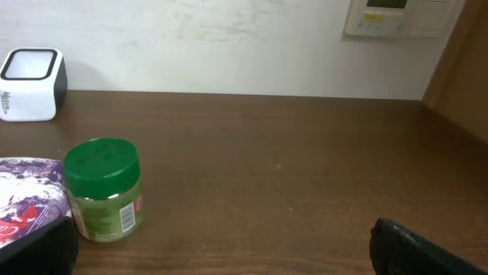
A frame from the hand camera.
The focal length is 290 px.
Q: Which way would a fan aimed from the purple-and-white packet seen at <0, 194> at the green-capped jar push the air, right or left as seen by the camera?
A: right
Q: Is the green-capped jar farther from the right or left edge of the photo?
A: right
